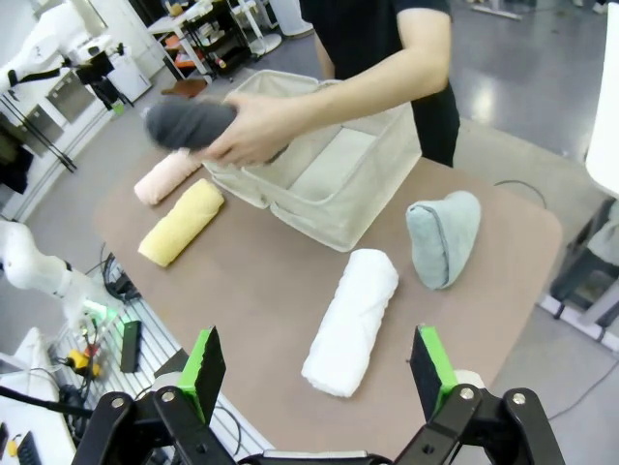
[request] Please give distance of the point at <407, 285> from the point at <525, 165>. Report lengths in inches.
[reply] 58.2 inches
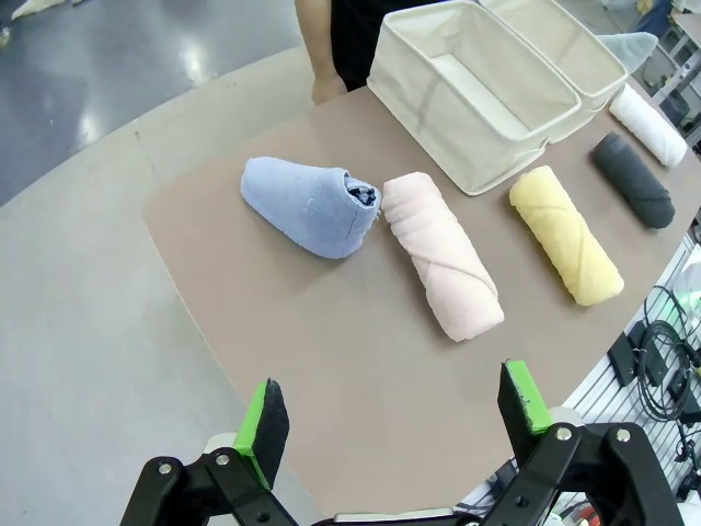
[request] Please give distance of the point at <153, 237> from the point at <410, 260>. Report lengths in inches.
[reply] 14.0 inches
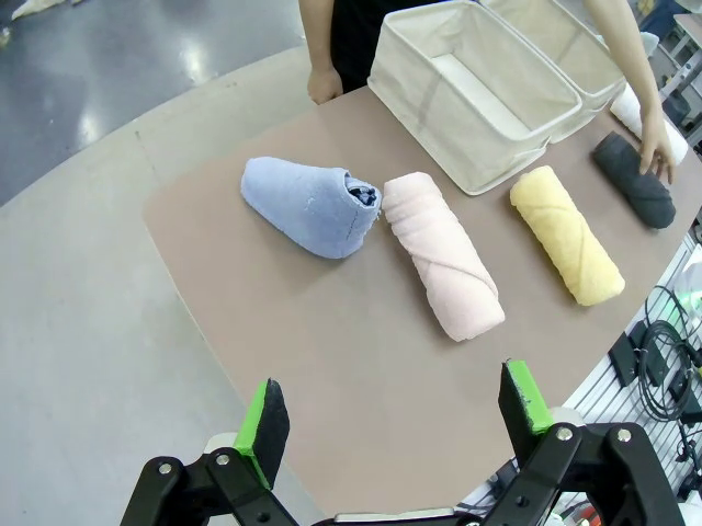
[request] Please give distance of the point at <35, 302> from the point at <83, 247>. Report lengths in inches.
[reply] 12.4 inches
